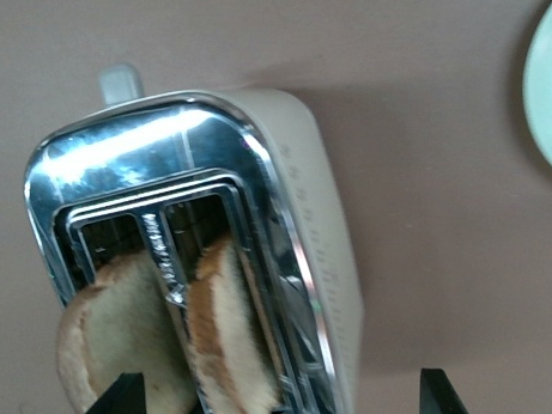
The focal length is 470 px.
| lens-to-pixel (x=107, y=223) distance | 27.4cm |
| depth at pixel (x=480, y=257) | 40.4cm |
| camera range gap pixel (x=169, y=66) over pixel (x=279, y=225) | 17.6cm |
